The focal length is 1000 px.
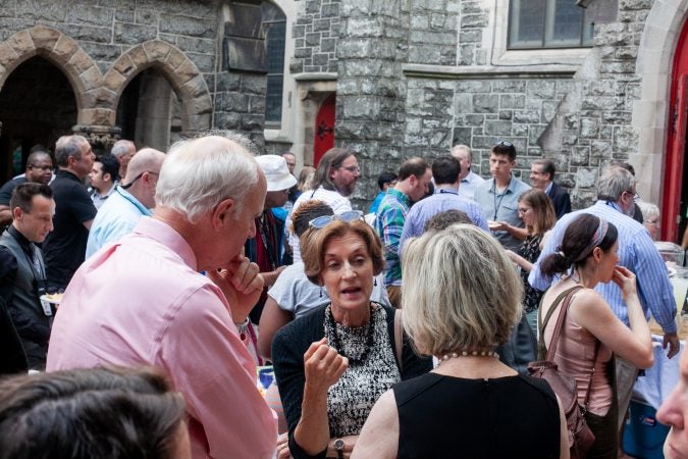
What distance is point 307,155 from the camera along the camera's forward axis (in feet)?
74.0

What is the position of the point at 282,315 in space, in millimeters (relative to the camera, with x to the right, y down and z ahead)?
(-291, 410, 4746)

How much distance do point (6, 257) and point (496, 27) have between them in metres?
14.5

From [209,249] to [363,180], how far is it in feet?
52.7

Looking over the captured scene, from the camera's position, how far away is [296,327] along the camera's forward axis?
12.3 feet

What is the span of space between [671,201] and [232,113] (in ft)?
19.1

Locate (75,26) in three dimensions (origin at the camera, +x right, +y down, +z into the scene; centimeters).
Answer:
(-336, -255, 1248)

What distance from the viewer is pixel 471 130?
18844 millimetres

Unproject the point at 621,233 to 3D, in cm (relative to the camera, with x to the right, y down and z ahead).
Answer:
(178, 2, 640)

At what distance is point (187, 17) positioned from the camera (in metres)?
13.3

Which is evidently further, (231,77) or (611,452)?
(231,77)

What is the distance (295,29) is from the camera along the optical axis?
22.3 meters

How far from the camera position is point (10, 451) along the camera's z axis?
1.19 meters

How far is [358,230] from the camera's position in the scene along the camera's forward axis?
13.6ft

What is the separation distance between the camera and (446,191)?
319 inches

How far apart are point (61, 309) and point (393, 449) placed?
941 millimetres

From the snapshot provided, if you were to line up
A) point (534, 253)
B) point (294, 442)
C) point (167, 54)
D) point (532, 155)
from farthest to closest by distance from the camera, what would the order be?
1. point (532, 155)
2. point (167, 54)
3. point (534, 253)
4. point (294, 442)

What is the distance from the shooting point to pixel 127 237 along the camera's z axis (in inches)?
106

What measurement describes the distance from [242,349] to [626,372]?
4028mm

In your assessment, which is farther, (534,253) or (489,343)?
(534,253)

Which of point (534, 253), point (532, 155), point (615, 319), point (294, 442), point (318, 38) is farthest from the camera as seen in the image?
point (318, 38)

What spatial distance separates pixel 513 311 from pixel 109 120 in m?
10.8

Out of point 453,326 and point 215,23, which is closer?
point 453,326
